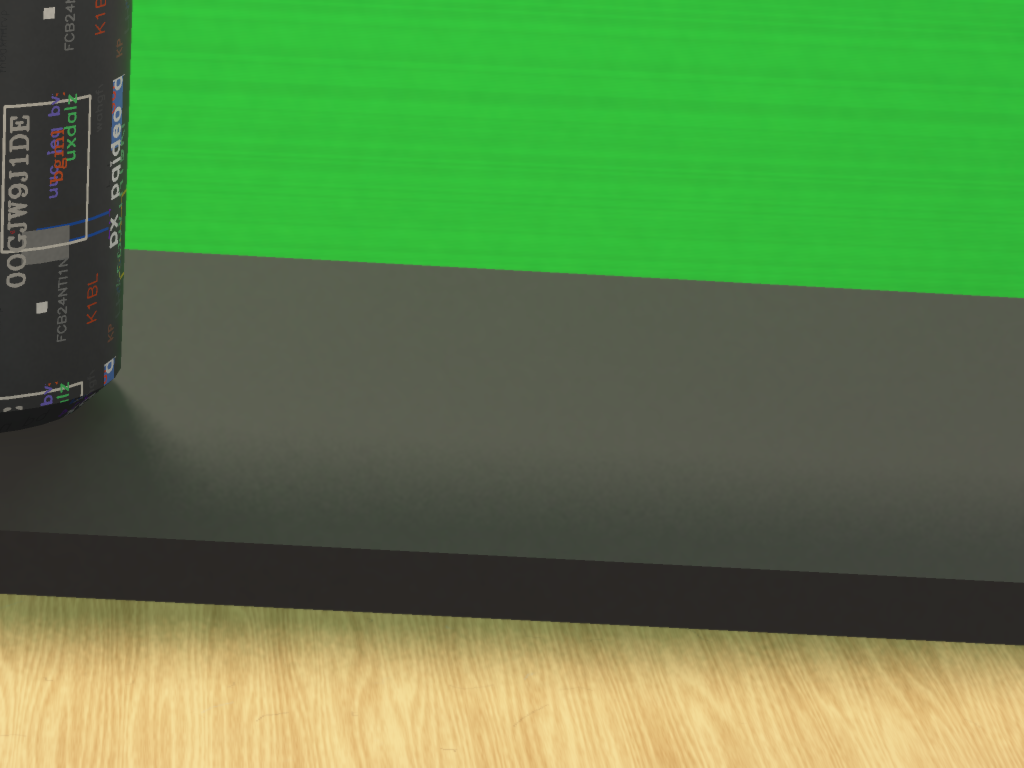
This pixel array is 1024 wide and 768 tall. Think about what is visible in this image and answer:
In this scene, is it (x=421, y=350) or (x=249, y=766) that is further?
(x=249, y=766)

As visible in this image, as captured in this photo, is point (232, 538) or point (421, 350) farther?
point (421, 350)

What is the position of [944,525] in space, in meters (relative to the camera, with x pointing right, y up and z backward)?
(0.076, -0.025, -0.622)

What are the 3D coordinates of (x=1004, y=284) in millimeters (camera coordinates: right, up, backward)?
(190, 38, -1372)

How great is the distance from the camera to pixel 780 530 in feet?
2.015

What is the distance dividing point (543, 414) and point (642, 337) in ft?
0.196

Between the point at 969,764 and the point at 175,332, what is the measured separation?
59.3 cm

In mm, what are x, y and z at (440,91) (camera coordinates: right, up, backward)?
(-27, 110, -1329)

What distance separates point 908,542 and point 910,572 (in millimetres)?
15

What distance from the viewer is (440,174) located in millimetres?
1339

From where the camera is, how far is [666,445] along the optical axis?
65.6 cm

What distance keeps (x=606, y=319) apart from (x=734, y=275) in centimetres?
63.0

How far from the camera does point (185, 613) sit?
1.327 meters

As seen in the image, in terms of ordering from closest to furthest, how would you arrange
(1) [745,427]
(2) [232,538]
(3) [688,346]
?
(2) [232,538] < (1) [745,427] < (3) [688,346]

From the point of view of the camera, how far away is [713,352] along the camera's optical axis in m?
0.716

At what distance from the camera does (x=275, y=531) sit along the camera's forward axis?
59.7cm

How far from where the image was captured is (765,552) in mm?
603

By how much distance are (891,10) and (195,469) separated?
0.753 metres

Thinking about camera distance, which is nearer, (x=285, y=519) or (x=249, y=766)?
(x=285, y=519)

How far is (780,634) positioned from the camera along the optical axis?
1.345 meters

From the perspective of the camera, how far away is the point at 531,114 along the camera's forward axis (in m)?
1.335

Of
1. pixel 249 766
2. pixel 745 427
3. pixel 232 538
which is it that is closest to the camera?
pixel 232 538
